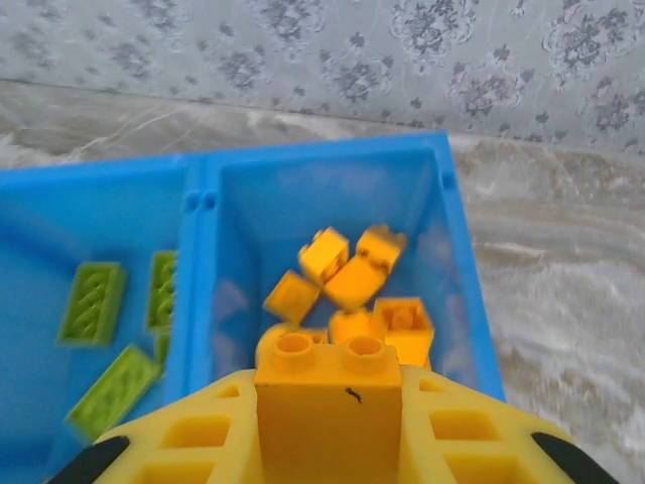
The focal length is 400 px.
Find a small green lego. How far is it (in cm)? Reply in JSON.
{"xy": [164, 261], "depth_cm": 31.6}
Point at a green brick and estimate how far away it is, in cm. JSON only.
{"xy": [88, 325], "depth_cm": 30.7}
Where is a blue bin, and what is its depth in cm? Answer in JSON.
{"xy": [238, 211], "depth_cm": 27.4}
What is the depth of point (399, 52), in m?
0.329
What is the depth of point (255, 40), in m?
0.347
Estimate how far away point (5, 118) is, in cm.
42.4
